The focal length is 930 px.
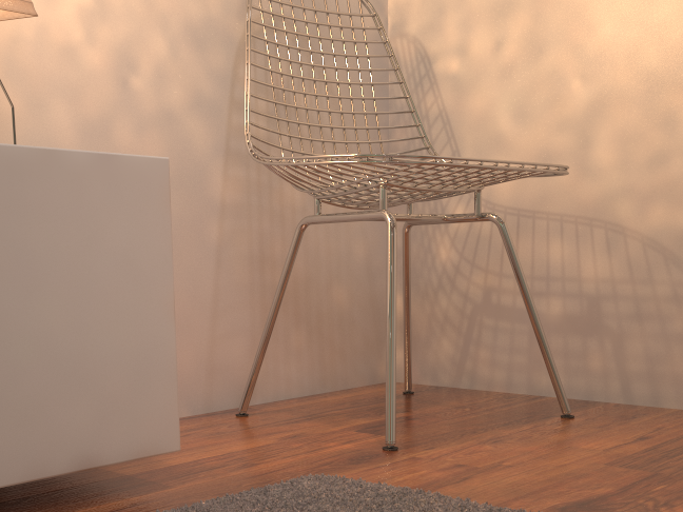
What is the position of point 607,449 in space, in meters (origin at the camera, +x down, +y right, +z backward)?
(0.31, 0.42, -1.46)

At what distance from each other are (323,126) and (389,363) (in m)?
0.63

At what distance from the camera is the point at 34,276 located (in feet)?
3.56

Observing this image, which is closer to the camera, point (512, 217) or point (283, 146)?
point (283, 146)

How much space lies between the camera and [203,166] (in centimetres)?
188

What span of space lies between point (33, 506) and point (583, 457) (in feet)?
2.64

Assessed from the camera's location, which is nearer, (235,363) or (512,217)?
(235,363)

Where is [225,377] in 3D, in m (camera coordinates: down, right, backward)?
(0.25, -0.24, -1.90)

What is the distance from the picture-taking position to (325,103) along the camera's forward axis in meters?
2.15

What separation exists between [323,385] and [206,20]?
817 millimetres

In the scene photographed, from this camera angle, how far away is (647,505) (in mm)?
1124

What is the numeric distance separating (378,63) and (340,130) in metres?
0.22

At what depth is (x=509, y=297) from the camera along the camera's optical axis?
2.09m

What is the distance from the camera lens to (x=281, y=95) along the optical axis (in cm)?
204

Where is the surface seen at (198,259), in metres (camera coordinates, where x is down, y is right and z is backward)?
(0.01, -0.28, -1.86)

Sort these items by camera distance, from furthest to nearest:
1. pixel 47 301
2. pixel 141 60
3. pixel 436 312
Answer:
pixel 436 312 → pixel 141 60 → pixel 47 301

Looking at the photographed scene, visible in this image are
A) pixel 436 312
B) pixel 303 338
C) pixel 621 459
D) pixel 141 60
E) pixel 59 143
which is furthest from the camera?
pixel 436 312

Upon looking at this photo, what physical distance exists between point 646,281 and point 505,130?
1.52 ft

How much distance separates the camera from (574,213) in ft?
6.54

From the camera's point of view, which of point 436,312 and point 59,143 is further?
point 436,312

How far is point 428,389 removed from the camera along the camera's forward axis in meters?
2.17

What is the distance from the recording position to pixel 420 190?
5.53ft

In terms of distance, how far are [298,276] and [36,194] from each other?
3.36 ft
